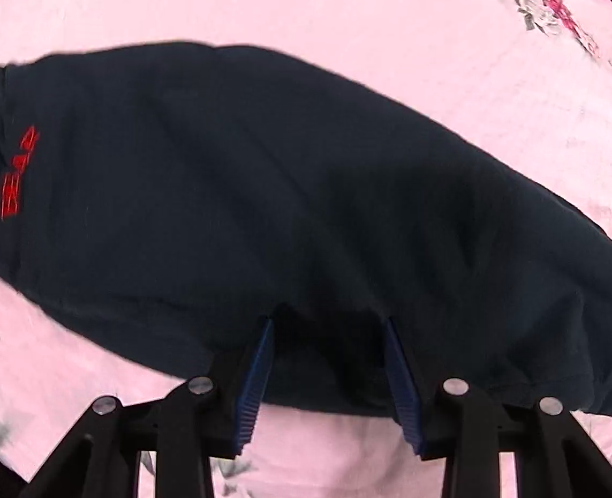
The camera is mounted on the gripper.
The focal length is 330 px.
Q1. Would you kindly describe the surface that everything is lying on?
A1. It is a pink fabric surface with a floral pattern in places.

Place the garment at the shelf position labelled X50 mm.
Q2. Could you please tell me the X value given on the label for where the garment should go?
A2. The label gives an X value of 50 mm.

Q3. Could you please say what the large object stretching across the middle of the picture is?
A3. A dark piece of clothing or fabric

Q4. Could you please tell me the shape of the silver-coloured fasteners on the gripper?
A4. Round, like small discs

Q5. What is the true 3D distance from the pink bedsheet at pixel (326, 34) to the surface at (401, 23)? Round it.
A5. ~6 cm

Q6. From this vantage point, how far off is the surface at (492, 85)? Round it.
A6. ~19 cm

